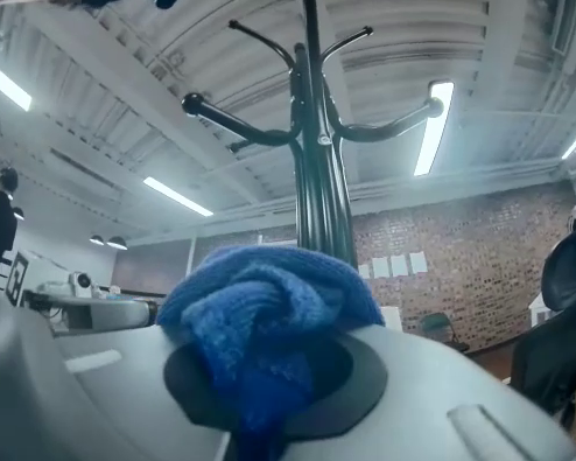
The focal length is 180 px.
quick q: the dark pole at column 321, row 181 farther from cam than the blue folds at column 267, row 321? yep
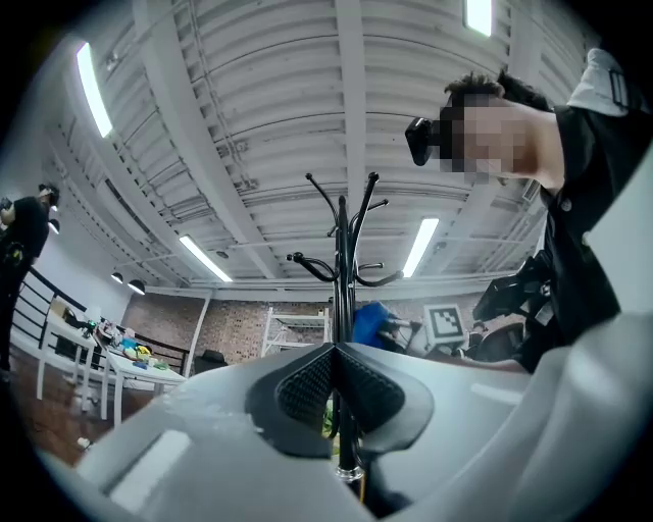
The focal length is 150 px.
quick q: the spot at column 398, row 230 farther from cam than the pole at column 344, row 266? yep
